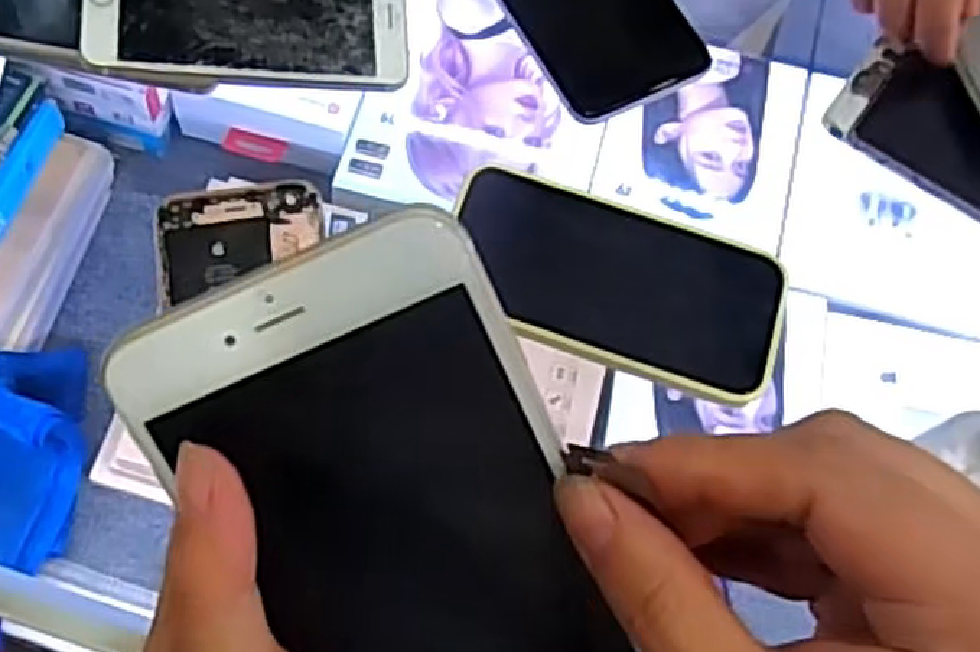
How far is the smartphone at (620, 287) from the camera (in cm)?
46.2
